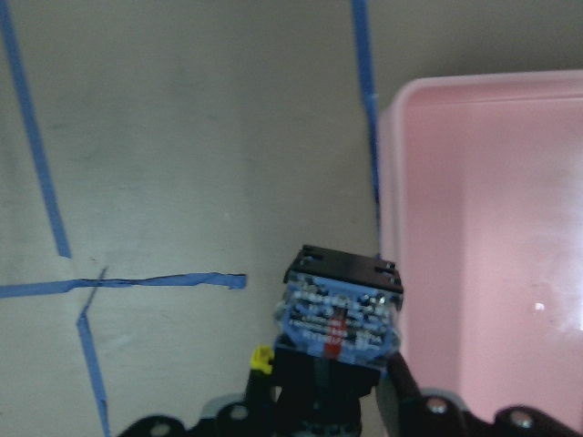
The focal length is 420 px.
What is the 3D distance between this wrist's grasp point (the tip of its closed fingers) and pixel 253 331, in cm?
17.5

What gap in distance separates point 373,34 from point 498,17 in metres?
0.080

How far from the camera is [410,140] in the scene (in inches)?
11.38

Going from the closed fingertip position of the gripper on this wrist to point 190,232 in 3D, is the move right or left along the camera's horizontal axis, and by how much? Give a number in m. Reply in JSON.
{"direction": "left", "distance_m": 0.087}

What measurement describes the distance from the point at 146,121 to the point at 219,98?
0.054m

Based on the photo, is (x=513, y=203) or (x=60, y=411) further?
(x=60, y=411)

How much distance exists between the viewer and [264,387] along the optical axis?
0.421 ft

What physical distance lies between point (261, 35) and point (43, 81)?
0.155m

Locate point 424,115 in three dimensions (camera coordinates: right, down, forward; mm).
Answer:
(88, -71, 285)

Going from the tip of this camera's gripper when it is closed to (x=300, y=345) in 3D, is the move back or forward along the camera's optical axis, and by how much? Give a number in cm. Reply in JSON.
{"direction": "back", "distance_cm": 3.5}

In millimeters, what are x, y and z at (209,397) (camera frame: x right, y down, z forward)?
(-67, 144, 342)

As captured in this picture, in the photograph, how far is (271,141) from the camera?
0.966 ft

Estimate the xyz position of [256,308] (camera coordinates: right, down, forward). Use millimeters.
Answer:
(-28, 67, 323)

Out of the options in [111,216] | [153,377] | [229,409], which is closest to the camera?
[229,409]

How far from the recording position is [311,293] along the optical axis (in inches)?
5.28

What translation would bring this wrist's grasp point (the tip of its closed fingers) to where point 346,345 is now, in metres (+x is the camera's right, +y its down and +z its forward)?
(0.004, -0.021, -0.037)

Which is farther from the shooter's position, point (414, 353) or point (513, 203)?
point (414, 353)

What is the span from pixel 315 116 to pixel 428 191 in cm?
9.4

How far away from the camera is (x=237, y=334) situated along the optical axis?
329mm

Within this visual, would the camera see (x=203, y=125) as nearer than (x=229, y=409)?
No

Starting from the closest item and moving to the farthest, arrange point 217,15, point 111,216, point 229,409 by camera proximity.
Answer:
point 229,409, point 217,15, point 111,216

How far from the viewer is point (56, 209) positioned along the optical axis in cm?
31.3

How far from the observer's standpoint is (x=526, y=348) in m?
0.318

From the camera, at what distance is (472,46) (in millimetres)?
274

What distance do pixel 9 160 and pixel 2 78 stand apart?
0.187 feet

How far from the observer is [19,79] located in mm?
292

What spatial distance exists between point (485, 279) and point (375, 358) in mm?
216
